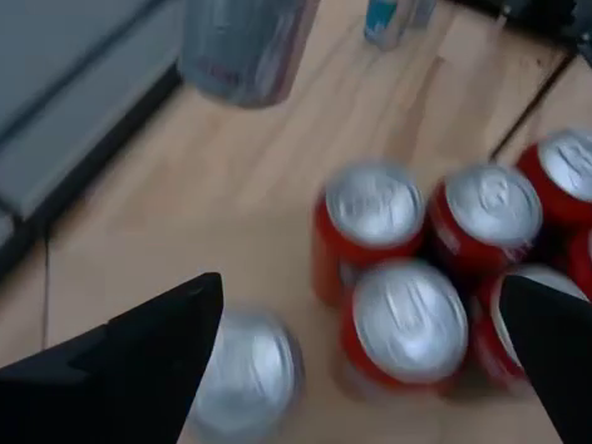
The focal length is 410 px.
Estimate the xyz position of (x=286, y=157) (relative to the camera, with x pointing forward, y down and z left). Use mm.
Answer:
(439, -69, 9)

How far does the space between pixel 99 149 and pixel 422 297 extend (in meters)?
0.361

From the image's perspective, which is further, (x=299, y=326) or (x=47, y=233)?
(x=47, y=233)

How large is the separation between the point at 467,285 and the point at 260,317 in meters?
0.123

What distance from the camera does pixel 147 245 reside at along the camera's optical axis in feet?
1.125

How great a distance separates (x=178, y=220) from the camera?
1.324ft

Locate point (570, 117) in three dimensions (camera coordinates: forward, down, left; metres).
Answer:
(0.469, -0.128, -0.335)

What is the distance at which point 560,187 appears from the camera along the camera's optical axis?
225mm

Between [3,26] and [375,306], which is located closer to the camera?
[375,306]

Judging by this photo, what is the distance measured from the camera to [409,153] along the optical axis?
1.448ft

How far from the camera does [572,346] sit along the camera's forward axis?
0.076 metres

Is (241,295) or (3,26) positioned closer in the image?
(241,295)

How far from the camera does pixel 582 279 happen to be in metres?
0.207

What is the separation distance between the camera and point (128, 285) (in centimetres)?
32.7

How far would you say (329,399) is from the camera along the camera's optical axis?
0.945 ft

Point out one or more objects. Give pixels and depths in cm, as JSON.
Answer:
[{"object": "standing silver can", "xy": [243, 370], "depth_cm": 17.9}]

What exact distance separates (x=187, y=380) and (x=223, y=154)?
371 millimetres

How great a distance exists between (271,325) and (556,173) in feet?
0.613
